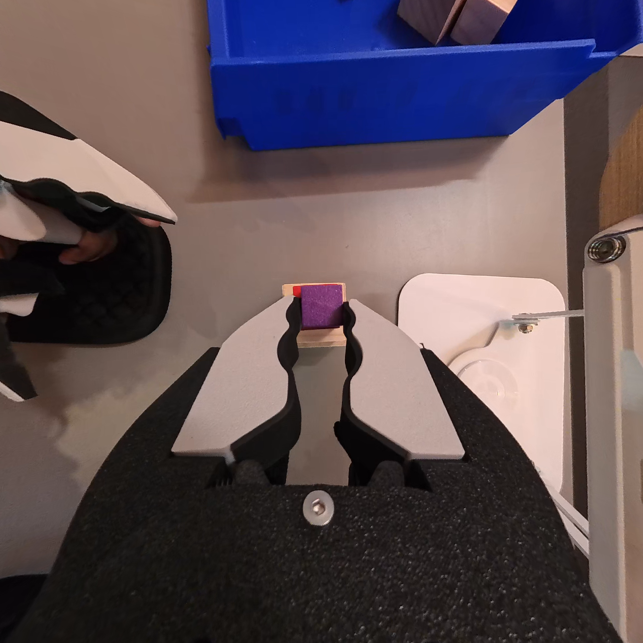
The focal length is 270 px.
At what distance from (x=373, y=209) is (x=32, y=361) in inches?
13.92

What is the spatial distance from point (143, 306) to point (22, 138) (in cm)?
13.2

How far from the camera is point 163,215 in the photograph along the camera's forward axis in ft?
0.462

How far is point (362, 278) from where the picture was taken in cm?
26.7

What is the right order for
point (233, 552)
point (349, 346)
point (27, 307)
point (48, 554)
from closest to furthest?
1. point (233, 552)
2. point (349, 346)
3. point (27, 307)
4. point (48, 554)

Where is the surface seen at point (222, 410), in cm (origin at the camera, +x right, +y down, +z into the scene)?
(-2.6, 2.4, 7.2)

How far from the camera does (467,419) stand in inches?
2.77

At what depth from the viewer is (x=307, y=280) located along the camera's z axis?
264 mm

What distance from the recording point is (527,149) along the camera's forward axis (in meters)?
0.276

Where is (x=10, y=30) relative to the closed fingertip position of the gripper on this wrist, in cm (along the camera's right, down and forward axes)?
(-29.5, -26.7, 11.2)

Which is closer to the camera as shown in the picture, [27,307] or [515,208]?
[27,307]

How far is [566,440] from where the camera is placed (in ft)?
0.886

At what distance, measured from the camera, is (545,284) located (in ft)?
0.884

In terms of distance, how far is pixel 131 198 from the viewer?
5.30 inches

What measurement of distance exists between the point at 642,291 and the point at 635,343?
0.020 meters

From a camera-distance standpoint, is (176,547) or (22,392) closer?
(176,547)

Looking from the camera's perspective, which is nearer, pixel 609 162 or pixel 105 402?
pixel 609 162

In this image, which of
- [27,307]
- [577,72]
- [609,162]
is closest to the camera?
[609,162]

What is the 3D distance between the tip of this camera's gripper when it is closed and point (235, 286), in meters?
0.146

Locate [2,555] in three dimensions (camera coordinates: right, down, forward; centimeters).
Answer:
(-28.9, 21.3, 24.5)

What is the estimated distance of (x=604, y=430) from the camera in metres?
0.109

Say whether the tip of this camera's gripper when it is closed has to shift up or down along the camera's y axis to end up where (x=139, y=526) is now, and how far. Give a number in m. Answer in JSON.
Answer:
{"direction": "down", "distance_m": 0.047}

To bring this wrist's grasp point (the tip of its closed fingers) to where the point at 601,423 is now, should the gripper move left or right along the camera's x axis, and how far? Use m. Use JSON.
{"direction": "right", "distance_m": 0.114}

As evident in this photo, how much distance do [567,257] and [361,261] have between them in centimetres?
21.3

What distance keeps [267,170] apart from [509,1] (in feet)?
0.833

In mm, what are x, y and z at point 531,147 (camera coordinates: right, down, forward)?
(215, -178, 276)

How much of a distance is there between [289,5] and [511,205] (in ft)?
0.974
